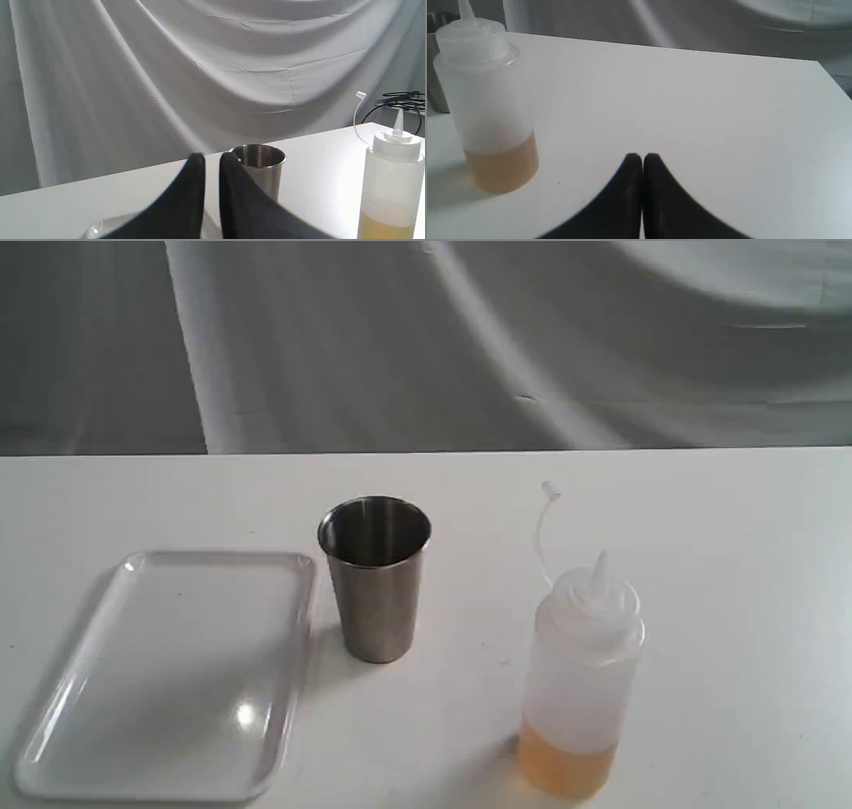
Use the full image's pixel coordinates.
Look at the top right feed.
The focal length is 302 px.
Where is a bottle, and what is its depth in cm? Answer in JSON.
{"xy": [490, 109], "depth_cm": 27.2}
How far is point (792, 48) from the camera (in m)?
1.285
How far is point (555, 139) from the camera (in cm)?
40.2
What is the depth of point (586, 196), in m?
0.327
